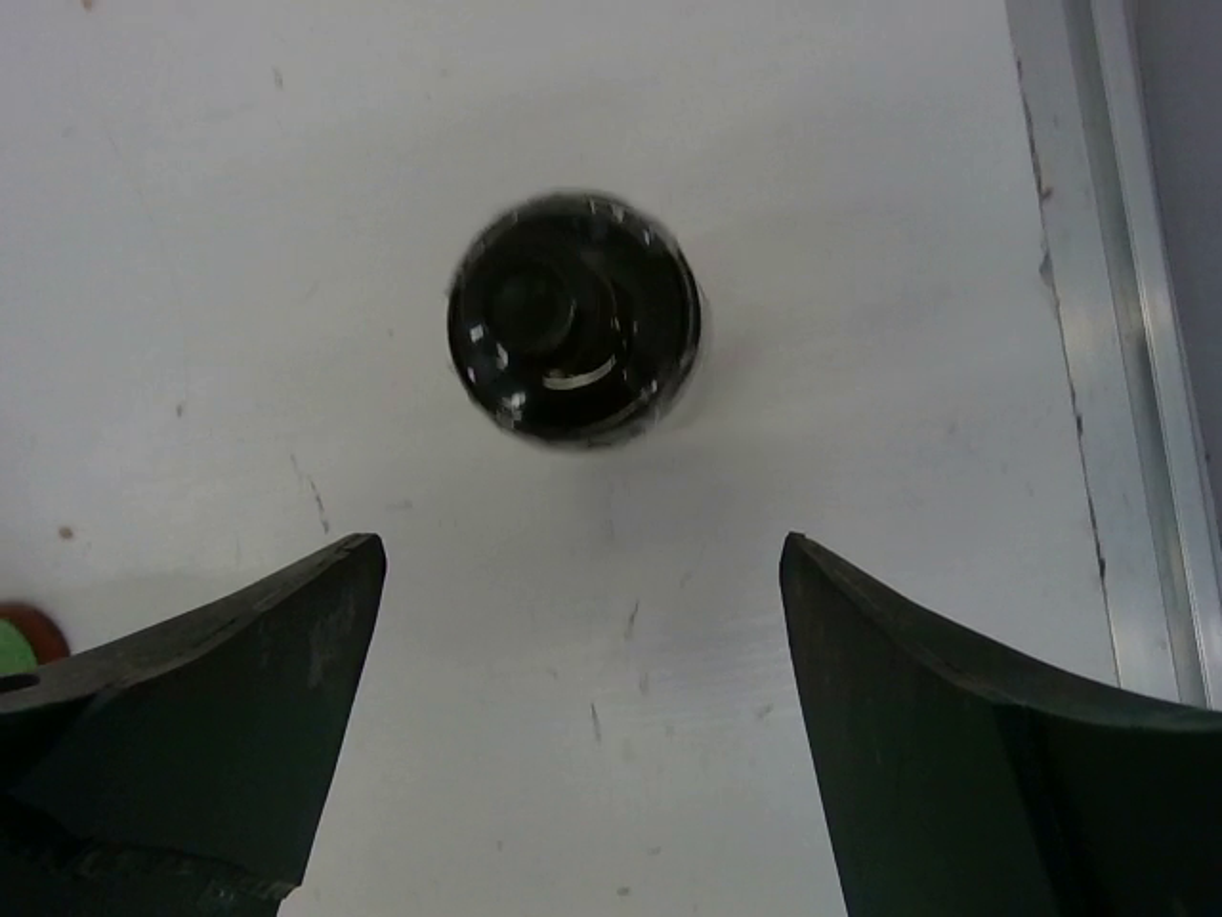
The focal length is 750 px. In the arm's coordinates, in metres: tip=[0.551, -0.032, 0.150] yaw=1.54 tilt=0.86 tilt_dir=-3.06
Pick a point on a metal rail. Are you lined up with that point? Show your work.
Metal rail: pixel (1125, 344)
Going straight down, the gripper lands at: (640, 501)
Gap right in the picture ≈ 0.177 m
Gap up in the picture ≈ 0.060 m
Picture right, in the arm's axes = (cos(yaw), sin(yaw)) = (cos(1.54), sin(1.54)) = (0.031, 1.000)
Picture up, in the arm's axes = (-sin(yaw), cos(yaw)) = (-1.000, 0.031)
Move = gap right * picture right + gap up * picture up = 0.177 * (0.031, 1.000) + 0.060 * (-1.000, 0.031) = (-0.055, 0.179) m
New position = tip + move = (0.551, -0.032) + (-0.055, 0.179) = (0.496, 0.147) m
Length of the move = sqrt((-0.055)^2 + 0.179^2) = 0.187 m
Lined up (within 0.02 m)? 0.187 >= 0.02, so no
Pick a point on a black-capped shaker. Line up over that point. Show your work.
Black-capped shaker: pixel (575, 316)
Going straight down, the gripper lands at: (640, 501)
Gap right in the picture ≈ -0.001 m
Gap up in the picture ≈ 0.048 m
Picture right, in the arm's axes = (cos(yaw), sin(yaw)) = (cos(1.54), sin(1.54)) = (0.031, 1.000)
Picture up, in the arm's axes = (-sin(yaw), cos(yaw)) = (-1.000, 0.031)
Move = gap right * picture right + gap up * picture up = -0.001 * (0.031, 1.000) + 0.048 * (-1.000, 0.031) = (-0.048, 0.000) m
New position = tip + move = (0.551, -0.032) + (-0.048, 0.000) = (0.503, -0.032) m
Length of the move = sqrt((-0.048)^2 + 0.000^2) = 0.048 m
Lined up before the move (within 0.02 m)? 0.048 >= 0.02, so no
